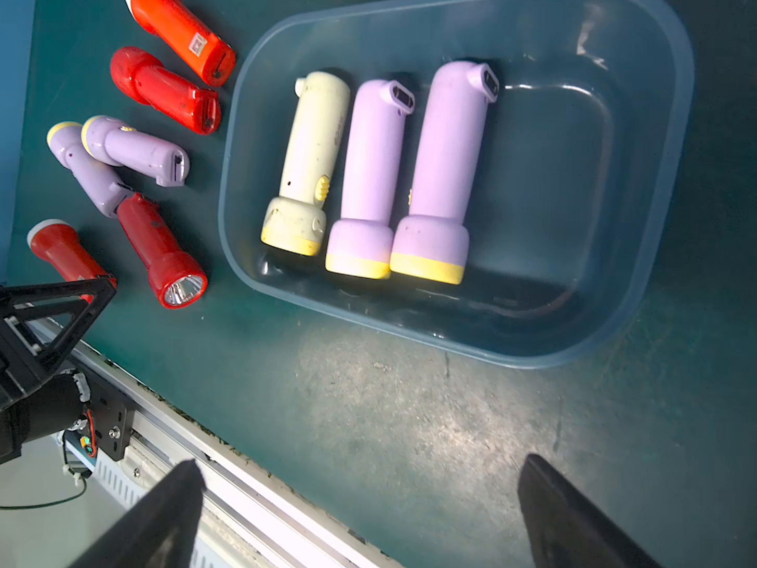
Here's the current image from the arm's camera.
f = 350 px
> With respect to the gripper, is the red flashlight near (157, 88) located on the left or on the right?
Left.
